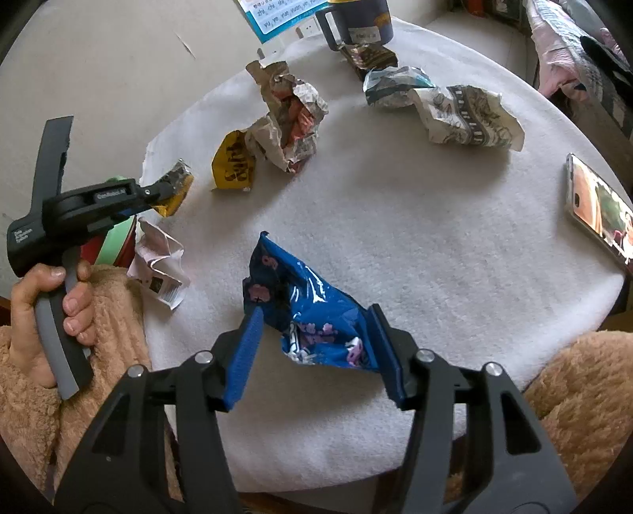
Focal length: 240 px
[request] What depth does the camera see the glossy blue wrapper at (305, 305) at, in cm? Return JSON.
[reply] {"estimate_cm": 11.2}
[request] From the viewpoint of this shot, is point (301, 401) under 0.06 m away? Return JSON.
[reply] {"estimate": false}
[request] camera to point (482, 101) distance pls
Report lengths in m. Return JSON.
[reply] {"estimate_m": 0.128}
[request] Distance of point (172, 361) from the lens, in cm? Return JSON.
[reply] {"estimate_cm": 17.8}
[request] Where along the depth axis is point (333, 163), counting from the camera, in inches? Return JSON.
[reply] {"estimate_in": 7.7}
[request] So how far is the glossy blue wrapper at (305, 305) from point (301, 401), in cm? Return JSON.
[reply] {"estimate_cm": 7.9}
